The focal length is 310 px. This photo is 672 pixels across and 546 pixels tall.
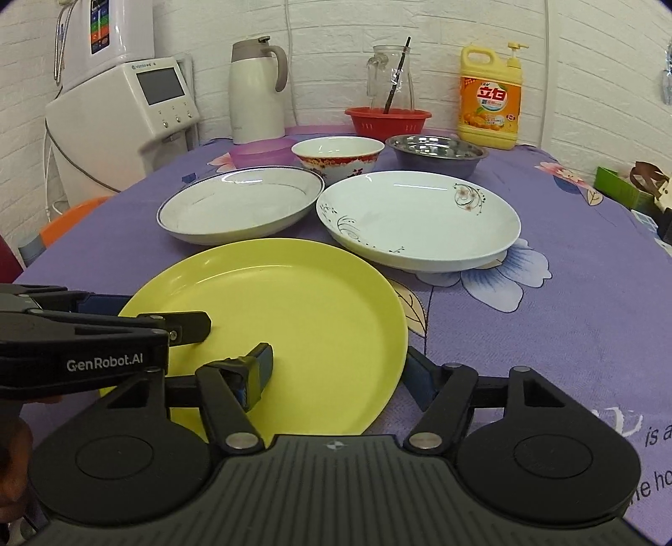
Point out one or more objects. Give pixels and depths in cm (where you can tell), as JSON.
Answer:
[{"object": "red-patterned bowl", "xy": [338, 153]}, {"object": "yellow plate", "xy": [290, 319], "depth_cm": 18.7}, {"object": "steel bowl", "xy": [437, 151]}, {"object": "blue-rimmed white plate", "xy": [240, 206], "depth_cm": 32.8}, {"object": "floral white plate", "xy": [420, 219], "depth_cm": 29.6}]

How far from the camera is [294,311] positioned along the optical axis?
0.193 meters

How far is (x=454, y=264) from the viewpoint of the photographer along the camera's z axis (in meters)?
0.191

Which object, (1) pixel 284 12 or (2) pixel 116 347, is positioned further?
(1) pixel 284 12

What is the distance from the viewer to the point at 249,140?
2.147 ft

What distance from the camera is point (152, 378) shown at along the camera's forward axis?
3.06 inches

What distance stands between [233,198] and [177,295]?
0.561ft

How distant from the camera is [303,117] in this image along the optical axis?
2.426ft

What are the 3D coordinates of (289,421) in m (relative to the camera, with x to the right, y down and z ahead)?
(-0.021, 0.063, 0.122)

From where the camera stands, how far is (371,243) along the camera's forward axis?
10.19 inches

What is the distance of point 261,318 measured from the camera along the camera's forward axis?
0.190 m

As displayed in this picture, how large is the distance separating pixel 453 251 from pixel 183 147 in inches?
32.53

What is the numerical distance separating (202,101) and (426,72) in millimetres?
605

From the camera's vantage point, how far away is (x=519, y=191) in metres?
0.367

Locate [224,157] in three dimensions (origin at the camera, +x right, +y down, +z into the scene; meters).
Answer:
(-0.217, -0.222, 0.549)

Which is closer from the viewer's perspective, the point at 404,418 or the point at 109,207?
the point at 404,418

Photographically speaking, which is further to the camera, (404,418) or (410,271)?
(410,271)

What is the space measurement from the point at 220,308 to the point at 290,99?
2.294ft
